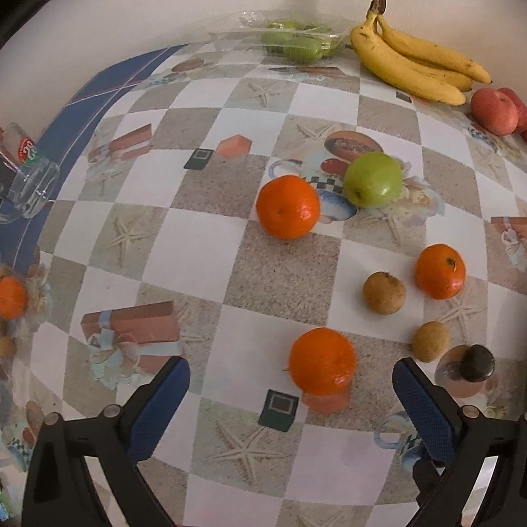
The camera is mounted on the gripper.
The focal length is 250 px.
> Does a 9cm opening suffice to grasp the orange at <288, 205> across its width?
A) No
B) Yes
B
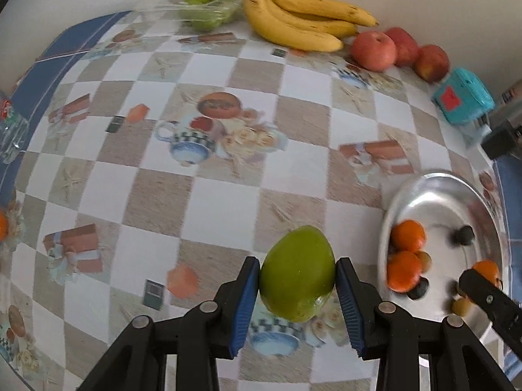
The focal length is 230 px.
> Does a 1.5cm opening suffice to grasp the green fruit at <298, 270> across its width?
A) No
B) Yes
A
